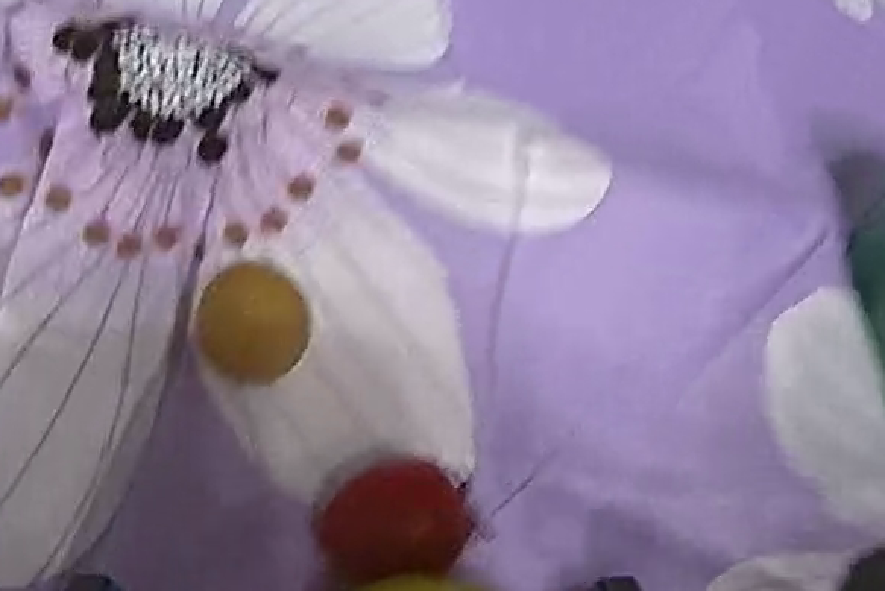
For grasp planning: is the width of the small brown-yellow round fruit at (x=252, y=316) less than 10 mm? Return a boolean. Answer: False
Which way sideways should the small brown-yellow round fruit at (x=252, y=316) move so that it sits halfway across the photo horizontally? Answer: right
